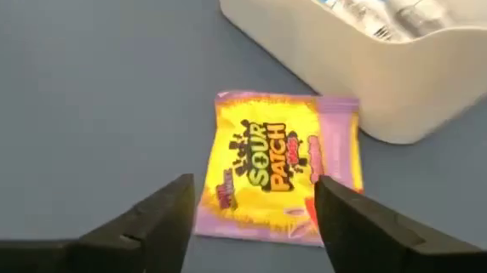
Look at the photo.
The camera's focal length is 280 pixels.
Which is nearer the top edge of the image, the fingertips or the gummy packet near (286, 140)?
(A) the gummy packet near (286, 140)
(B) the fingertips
(A)

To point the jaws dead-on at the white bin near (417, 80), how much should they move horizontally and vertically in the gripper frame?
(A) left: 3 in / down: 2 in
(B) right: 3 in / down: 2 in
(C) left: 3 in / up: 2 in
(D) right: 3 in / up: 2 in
(D)

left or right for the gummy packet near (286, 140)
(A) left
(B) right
(B)

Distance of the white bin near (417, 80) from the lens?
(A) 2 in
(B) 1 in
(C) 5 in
(C)

